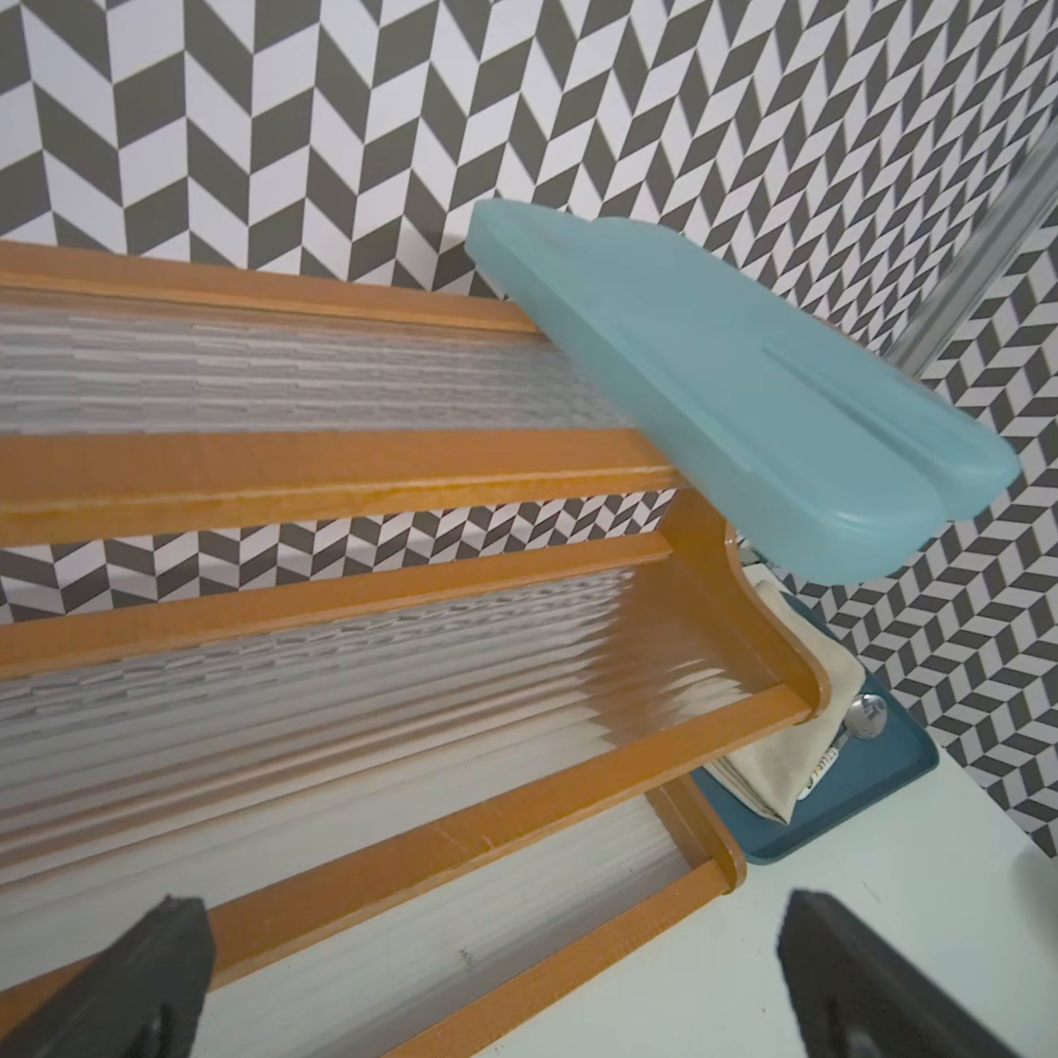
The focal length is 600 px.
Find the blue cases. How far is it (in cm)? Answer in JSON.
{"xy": [719, 391], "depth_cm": 18.8}
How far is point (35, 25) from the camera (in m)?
0.202
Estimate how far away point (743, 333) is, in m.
0.239
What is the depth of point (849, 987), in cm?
7.1
